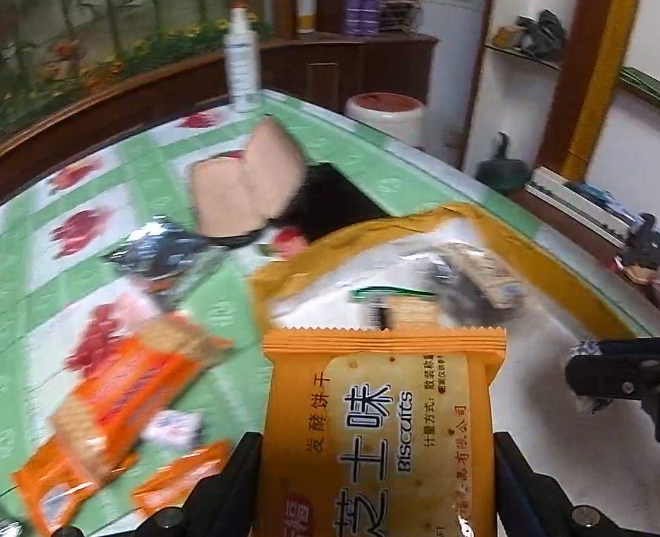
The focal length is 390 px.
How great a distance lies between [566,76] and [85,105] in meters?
1.445

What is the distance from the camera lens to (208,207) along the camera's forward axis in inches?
13.89

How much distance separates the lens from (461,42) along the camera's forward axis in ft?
4.431

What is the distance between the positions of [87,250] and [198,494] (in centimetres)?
35.0

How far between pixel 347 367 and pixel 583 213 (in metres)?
1.235

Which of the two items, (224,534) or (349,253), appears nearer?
(224,534)

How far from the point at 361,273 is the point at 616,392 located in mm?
188

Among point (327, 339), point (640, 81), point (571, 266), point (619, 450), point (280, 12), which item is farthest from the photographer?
point (280, 12)

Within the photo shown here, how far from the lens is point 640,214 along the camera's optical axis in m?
0.897

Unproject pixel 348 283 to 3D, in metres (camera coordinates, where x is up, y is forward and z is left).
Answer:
(-0.010, 0.274, -0.013)

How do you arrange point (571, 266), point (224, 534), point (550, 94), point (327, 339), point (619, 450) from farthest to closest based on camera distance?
point (550, 94), point (571, 266), point (619, 450), point (327, 339), point (224, 534)

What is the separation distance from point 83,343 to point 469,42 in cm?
162.4

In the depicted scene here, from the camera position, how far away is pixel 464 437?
0.096 metres

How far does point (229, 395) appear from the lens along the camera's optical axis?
0.222 meters

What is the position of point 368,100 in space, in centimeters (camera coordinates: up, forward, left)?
(59.8, 128.0, -12.0)

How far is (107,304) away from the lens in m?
0.284

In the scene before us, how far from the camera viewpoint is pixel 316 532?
3.31 inches

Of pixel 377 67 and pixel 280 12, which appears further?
pixel 377 67

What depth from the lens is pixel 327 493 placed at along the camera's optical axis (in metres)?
0.091

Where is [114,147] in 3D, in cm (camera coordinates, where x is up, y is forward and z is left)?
(20.7, 53.6, 34.7)

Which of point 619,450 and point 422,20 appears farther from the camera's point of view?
point 422,20

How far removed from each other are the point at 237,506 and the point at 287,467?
0.021 m

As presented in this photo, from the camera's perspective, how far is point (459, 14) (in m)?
1.285
